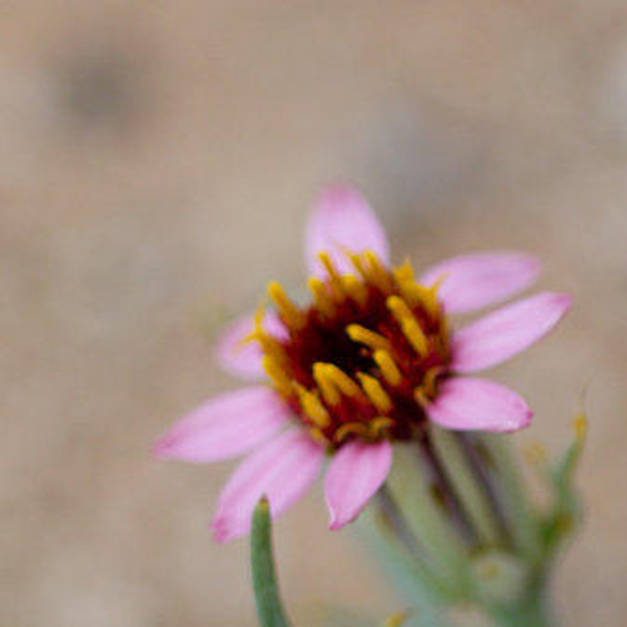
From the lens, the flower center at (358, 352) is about 6 inches away.
